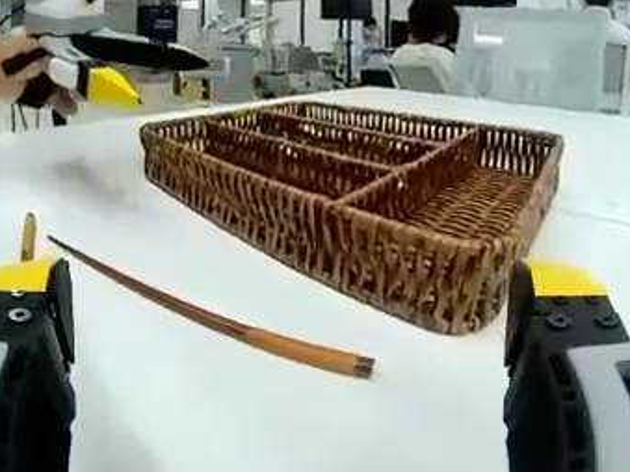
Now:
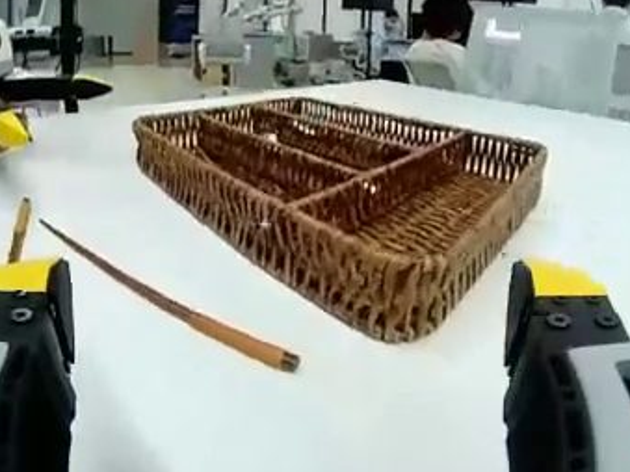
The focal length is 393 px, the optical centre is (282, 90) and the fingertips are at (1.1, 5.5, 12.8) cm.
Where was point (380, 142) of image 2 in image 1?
[398, 139]
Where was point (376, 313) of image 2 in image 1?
[442, 305]
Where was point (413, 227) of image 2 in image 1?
[447, 222]
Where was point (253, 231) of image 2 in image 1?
[295, 233]
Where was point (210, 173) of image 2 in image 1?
[240, 176]
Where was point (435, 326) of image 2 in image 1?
[496, 313]
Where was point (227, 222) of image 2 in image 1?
[261, 225]
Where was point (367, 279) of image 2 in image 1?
[433, 270]
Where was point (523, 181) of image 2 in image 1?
[550, 167]
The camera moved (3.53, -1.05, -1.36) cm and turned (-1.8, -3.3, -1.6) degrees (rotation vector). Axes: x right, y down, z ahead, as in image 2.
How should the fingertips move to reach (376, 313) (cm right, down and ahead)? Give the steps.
Match in image 1: (442, 305)
Lens distortion: too large to triangulate
Depth ≈ 16.5 cm
Right of the camera ≈ 4.6 cm
Down from the camera ≈ 10.8 cm
From the fingertips = (right, down, depth) − fingertips = (4.6, 10.8, 16.5) − (1.1, 5.5, 12.8) = (3.5, 5.3, 3.7) cm
If I closed now, would that point be between the fingertips? no
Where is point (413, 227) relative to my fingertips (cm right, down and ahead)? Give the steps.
Match in image 1: (447, 222)
Lens distortion: too large to triangulate
Depth ≈ 26.7 cm
Right of the camera ≈ 9.7 cm
Down from the camera ≈ 10.2 cm
From the fingertips = (right, down, depth) − fingertips = (9.7, 10.2, 26.7) − (1.1, 5.5, 12.8) = (8.6, 4.7, 13.9) cm
If I closed now, would that point be between the fingertips? no
